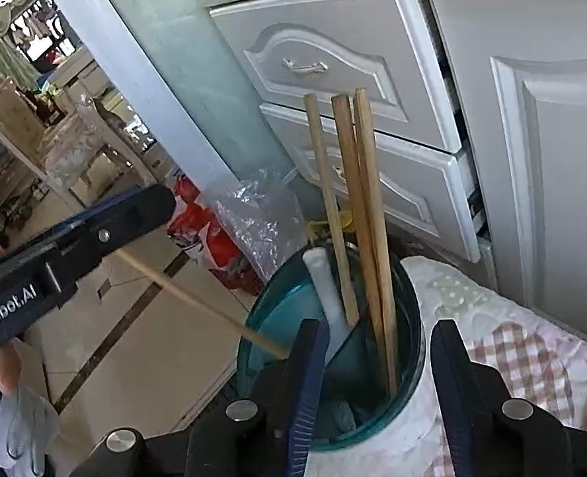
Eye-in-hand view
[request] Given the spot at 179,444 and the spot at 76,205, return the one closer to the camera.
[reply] The spot at 179,444 and the spot at 76,205 differ in depth, and the closer of them is the spot at 179,444.
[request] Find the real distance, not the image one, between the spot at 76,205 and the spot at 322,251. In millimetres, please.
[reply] In the real scene, the spot at 76,205 and the spot at 322,251 are separated by 2028 mm, point to point.
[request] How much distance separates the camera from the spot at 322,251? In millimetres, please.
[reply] In camera coordinates, the spot at 322,251 has a depth of 237 mm.
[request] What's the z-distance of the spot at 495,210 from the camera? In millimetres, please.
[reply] In this image, the depth of the spot at 495,210 is roughly 506 mm.
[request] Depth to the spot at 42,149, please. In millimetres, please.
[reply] The scene depth at the spot at 42,149 is 2027 mm.
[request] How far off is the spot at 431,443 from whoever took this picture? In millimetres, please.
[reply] The spot at 431,443 is at a depth of 269 mm.
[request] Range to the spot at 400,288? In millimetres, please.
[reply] The estimated depth of the spot at 400,288 from the camera is 209 mm.
